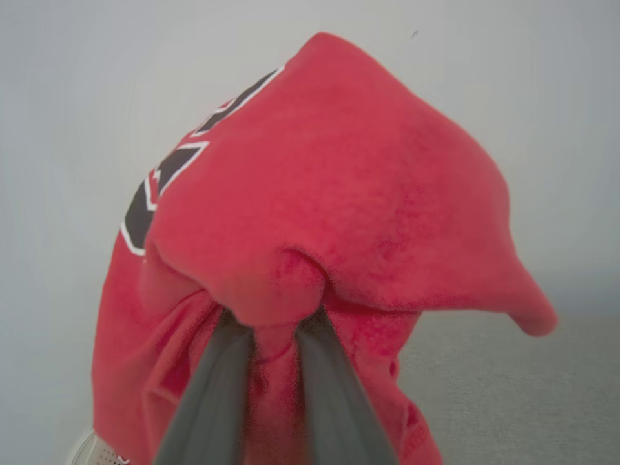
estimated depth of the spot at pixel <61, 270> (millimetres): 498
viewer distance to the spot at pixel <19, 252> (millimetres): 434
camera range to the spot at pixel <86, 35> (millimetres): 380
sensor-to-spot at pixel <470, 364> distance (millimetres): 420
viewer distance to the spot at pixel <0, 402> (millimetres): 424
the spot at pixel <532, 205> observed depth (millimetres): 440
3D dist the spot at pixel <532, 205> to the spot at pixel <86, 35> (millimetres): 632
